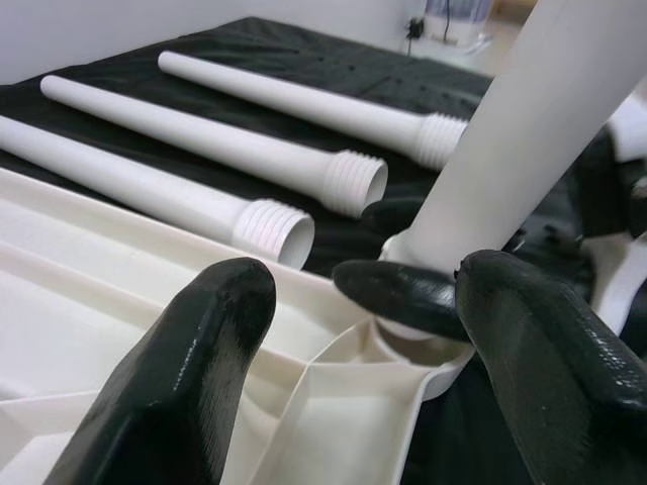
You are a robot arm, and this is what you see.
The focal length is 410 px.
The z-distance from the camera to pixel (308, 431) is 17.1 cm.
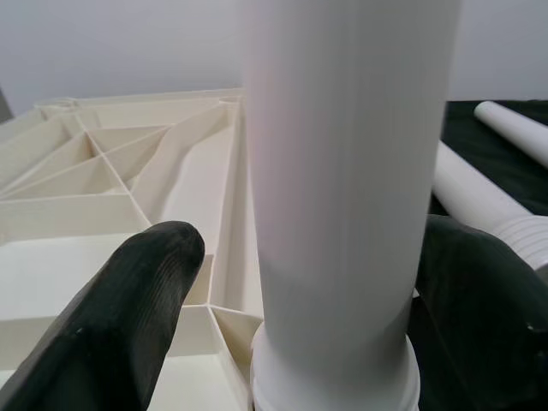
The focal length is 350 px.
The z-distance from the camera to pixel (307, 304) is 6.8 cm.
